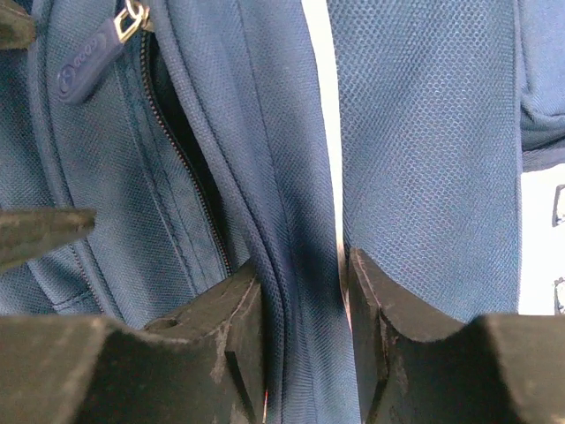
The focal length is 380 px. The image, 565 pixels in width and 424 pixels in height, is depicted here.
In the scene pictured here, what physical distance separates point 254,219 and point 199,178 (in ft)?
0.107

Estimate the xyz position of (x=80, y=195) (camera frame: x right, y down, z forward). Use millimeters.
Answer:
(-74, -6, 148)

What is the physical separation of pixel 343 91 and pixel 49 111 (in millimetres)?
102

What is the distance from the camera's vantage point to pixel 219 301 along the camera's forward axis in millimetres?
92

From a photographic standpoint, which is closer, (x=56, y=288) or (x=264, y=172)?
(x=264, y=172)

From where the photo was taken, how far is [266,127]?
0.124 m

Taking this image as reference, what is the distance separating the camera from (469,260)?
16.7 centimetres

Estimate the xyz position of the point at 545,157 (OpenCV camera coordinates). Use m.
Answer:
(0.137, -0.028, 0.185)

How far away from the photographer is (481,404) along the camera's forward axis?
0.114ft

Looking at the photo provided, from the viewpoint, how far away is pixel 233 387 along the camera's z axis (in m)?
0.074

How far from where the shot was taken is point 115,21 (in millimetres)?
114

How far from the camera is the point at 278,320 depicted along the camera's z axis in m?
0.119

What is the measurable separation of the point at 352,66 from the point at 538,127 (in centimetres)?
12.0

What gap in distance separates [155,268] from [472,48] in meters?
0.149

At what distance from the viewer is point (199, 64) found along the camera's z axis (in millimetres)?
108

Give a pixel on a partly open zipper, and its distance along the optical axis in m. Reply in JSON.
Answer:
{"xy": [177, 150], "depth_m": 0.134}

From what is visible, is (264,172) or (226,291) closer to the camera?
(226,291)

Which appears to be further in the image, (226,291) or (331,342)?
(331,342)
